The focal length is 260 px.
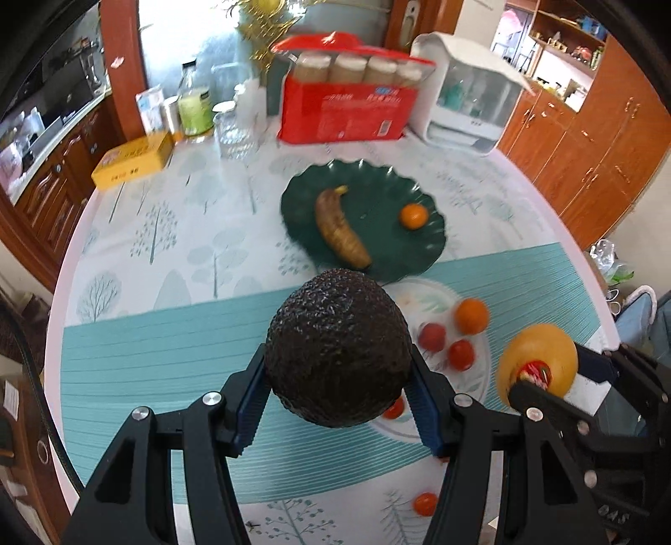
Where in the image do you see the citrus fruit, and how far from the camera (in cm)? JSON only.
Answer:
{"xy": [541, 360], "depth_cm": 10.0}

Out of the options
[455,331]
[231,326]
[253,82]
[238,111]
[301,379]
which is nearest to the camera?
[301,379]

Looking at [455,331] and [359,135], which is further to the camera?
[359,135]

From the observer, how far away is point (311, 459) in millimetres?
210

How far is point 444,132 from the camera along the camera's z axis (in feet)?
1.684

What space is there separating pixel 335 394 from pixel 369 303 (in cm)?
3.4

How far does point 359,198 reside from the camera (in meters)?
0.387

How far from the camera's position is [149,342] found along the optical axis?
0.795 ft

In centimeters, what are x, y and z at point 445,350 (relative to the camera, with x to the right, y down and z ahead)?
(13.5, 8.0, 28.5)

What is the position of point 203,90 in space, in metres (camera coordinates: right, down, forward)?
(-0.271, -0.402, 0.371)

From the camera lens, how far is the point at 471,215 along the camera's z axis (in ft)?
1.385

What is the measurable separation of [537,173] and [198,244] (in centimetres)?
226.1

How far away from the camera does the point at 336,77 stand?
1.154 feet

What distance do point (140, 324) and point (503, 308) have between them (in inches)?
19.70

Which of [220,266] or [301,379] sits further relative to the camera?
[220,266]

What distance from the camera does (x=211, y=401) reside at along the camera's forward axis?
0.240ft

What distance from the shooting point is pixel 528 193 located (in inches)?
20.81

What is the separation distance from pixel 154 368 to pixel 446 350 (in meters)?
0.345
